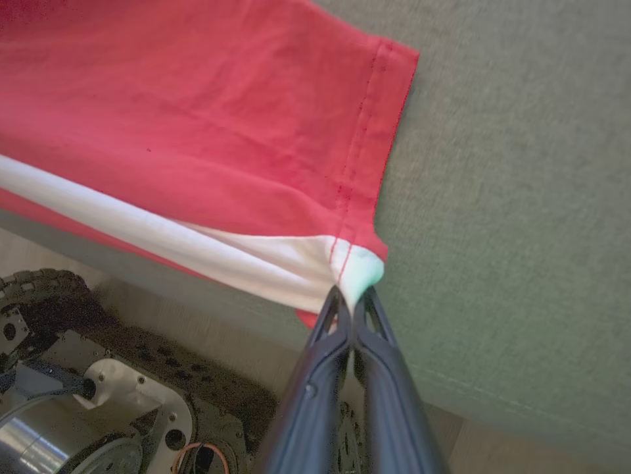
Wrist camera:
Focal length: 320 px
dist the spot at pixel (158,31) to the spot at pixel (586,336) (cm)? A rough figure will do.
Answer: 29cm
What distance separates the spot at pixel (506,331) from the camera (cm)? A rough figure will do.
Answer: 15cm
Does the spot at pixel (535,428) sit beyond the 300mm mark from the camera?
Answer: no
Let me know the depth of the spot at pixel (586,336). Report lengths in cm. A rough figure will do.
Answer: 14cm
